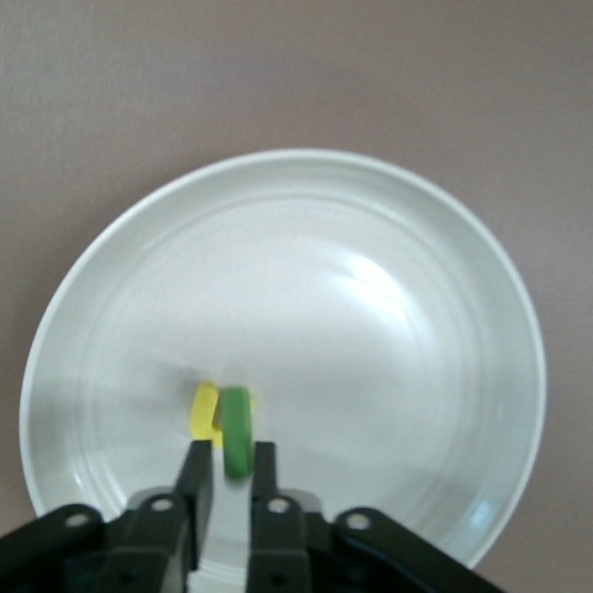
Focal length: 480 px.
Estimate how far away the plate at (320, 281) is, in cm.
17.9
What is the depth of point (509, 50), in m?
0.196
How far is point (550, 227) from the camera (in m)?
0.210
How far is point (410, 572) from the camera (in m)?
0.093
